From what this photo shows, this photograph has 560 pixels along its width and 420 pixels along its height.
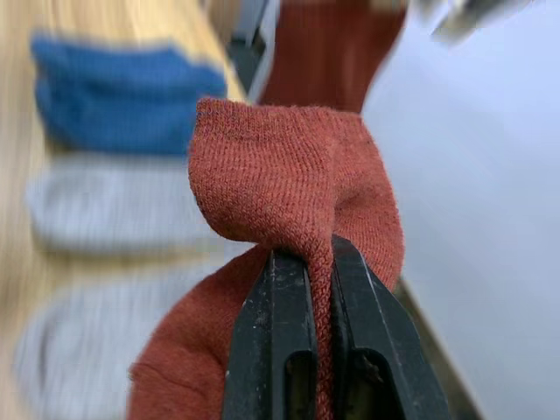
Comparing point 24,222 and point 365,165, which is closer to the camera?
point 365,165

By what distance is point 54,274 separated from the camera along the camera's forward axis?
0.652ft

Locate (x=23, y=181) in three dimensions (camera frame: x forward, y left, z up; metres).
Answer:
(0.225, 0.171, 0.017)

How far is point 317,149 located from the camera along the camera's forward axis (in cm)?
10.0

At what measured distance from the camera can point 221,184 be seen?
8.7 cm

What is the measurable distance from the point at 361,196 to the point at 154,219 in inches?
6.57

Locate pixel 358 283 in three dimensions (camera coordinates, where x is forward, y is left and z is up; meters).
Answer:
(0.069, -0.016, -0.015)

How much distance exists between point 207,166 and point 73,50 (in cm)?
28.2

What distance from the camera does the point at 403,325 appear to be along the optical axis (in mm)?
63

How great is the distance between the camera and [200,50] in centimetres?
40.3

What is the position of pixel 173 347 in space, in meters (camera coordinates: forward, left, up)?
(0.096, 0.030, -0.040)

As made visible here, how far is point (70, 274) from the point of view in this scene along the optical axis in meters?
0.202

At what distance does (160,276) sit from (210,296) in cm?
13.1

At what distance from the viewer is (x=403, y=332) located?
0.201 ft

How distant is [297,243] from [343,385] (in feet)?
0.095

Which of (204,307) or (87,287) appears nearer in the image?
(204,307)

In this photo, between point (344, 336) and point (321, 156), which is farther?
point (321, 156)

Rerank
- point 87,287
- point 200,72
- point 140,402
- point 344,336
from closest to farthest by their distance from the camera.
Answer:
point 344,336 → point 140,402 → point 87,287 → point 200,72

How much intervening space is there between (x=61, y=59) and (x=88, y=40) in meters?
0.072

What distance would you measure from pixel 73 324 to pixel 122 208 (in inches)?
3.10

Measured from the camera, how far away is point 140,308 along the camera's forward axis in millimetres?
201

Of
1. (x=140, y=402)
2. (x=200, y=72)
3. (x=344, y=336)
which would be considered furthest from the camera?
(x=200, y=72)

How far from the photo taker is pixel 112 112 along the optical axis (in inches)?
10.83
